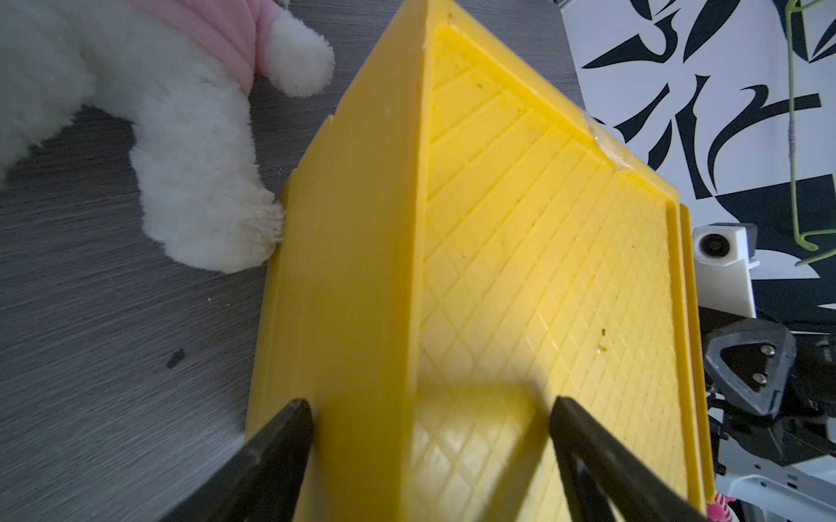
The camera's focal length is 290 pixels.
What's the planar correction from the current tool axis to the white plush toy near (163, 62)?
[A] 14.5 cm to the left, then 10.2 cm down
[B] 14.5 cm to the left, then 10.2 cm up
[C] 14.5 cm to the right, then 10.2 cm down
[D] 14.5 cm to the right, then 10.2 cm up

B

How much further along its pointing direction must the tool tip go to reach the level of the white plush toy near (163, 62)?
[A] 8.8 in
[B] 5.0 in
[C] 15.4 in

B

